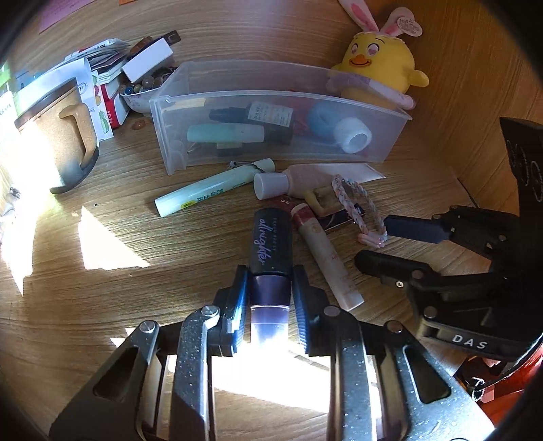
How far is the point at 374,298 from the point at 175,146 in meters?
0.20

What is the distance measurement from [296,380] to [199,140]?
0.19m

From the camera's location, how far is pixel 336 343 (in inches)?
2.39

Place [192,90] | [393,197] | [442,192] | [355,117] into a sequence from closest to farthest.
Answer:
[355,117] < [393,197] < [442,192] < [192,90]

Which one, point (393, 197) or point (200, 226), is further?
point (393, 197)

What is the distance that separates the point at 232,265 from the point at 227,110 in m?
0.12

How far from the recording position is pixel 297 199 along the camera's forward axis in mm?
176

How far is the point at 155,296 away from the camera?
11.3 cm

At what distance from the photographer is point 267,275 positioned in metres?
0.11

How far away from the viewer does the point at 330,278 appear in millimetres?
126

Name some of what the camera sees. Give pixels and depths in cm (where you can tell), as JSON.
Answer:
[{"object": "clear plastic bin", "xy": [272, 101]}, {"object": "dark cosmetic tube", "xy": [272, 247], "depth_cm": 11.5}, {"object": "pale pink squeeze tube", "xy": [305, 176], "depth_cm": 17.6}, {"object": "brown mug", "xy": [58, 135]}, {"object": "yellow bunny plush", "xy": [377, 64], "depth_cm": 23.9}, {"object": "light green tube", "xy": [210, 193], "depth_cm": 16.2}]

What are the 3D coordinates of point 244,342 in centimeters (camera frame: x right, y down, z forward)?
(-1.6, 7.2, 10.5)

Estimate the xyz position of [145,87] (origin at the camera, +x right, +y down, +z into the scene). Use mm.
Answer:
(-170, -178, 201)

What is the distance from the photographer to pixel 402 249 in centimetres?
15.6

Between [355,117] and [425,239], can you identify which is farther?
[355,117]

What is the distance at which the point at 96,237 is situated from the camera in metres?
0.13

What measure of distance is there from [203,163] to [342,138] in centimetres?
14.2

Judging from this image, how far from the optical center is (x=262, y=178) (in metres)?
0.16
